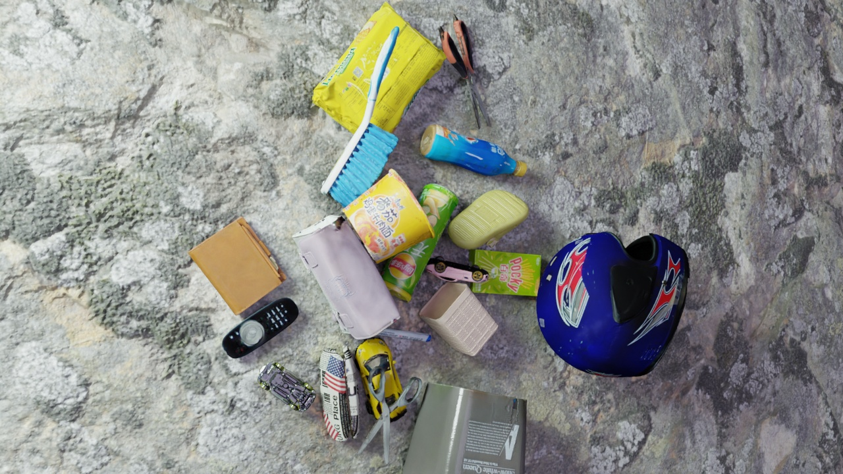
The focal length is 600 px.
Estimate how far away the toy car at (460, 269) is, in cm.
113.5
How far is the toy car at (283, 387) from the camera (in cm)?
102.5
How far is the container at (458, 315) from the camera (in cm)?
113.1
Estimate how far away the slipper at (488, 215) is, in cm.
116.7
